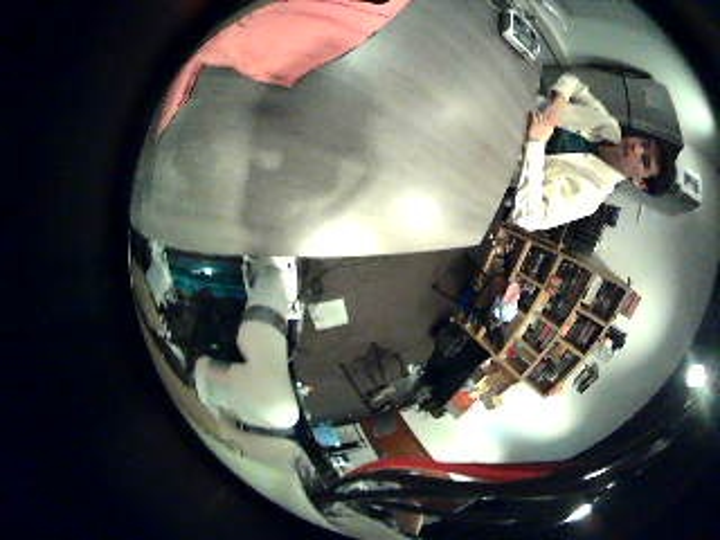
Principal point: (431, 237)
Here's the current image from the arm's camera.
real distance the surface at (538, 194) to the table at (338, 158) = 22.9 inches
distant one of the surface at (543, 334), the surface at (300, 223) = The surface at (543, 334)
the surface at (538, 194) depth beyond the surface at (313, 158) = 11.4 inches
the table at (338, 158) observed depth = 9.4 inches
